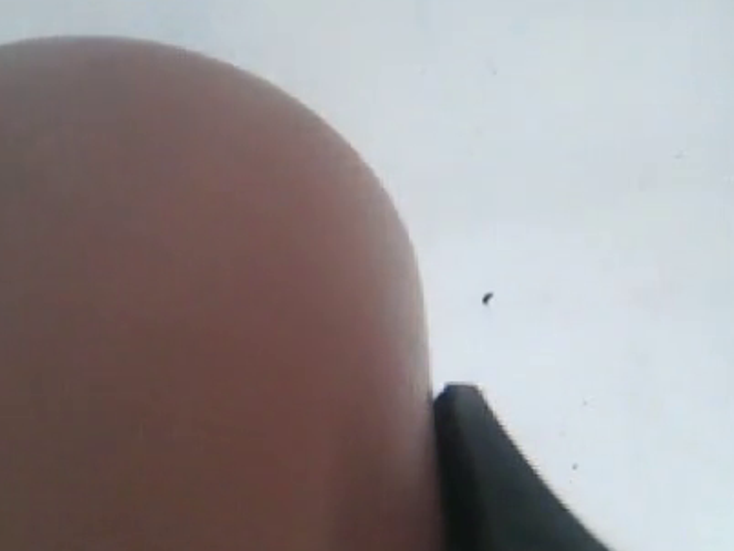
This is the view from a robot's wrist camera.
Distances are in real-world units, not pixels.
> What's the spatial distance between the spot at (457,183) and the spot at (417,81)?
Roughly 0.028 m in a straight line.
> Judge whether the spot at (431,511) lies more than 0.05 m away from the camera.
Yes
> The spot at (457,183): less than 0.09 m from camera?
No
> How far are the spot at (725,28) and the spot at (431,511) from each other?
Straight line: 0.180 m.
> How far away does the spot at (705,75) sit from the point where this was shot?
0.222 m, roughly.
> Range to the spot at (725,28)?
About 0.222 m.
